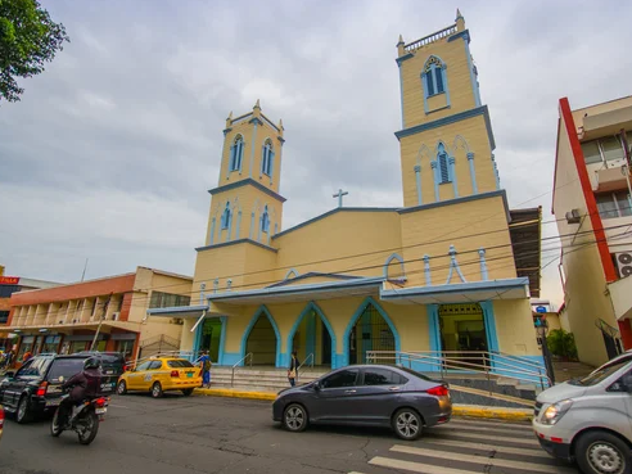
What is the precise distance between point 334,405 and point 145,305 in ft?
87.4

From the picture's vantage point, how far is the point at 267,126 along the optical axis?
90.1ft

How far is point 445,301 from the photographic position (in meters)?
14.4

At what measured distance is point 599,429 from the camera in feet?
14.4

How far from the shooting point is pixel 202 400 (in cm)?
1369

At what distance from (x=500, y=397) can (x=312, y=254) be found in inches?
531

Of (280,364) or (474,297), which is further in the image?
(280,364)

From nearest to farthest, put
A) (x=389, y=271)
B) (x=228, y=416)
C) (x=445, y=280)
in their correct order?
(x=228, y=416) → (x=445, y=280) → (x=389, y=271)

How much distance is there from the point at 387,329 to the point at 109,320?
78.7 feet

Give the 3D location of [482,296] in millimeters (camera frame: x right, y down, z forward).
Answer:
(6583, 2325, 13408)

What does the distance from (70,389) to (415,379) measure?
22.9ft

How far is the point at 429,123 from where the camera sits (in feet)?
59.0

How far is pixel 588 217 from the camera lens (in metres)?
15.9

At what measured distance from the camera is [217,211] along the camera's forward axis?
25.2m

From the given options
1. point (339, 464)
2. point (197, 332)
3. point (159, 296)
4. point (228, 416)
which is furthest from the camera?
point (159, 296)

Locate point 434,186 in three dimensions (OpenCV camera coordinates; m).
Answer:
(5.91, -2.49, 16.88)

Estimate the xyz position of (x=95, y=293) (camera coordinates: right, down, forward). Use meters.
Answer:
(-19.62, 5.02, 32.52)

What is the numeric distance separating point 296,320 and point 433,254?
25.5 ft

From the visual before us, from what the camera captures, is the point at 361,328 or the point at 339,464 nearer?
the point at 339,464

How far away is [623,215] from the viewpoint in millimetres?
15521

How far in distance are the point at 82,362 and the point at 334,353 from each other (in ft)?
32.8

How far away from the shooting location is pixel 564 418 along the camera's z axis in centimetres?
460

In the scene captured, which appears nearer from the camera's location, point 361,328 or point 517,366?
point 517,366
